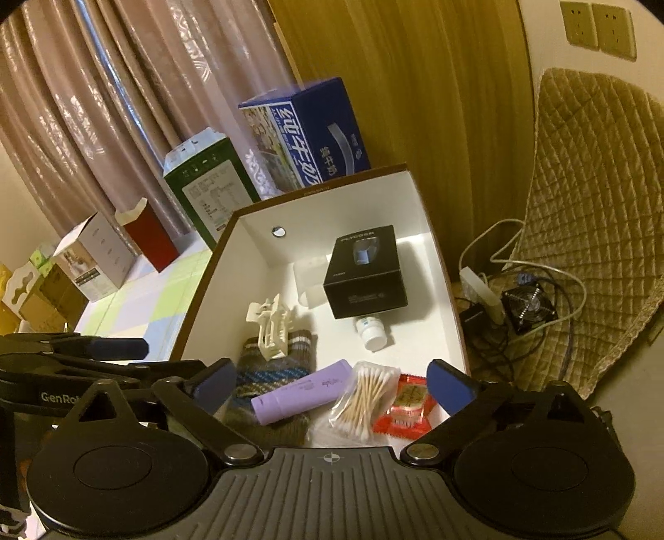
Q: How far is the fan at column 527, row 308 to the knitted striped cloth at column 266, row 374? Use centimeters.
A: Around 58.0 centimeters.
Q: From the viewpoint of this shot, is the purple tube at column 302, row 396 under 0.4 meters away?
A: Yes.
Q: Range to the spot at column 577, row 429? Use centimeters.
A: Around 5.2 centimeters.
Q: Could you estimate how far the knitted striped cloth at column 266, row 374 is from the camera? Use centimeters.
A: Around 32.5 centimeters.
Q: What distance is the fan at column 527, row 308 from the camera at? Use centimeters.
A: Around 59.5 centimeters.
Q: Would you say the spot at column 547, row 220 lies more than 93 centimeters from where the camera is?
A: No.
